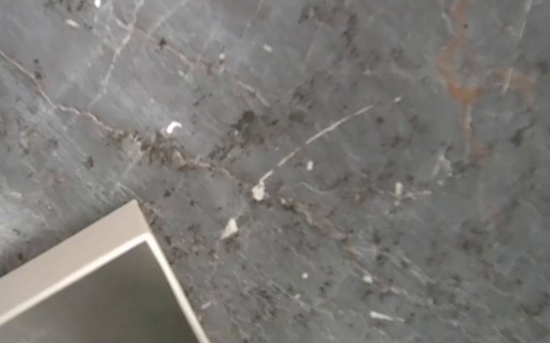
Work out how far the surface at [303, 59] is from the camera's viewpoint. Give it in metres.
0.110 m.
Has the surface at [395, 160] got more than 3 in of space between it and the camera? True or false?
True.
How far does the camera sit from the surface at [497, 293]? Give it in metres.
0.147 m.
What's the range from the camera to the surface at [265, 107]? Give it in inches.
4.3 in.
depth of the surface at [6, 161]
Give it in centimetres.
8.3 cm.
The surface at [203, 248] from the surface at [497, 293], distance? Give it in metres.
0.093 m.
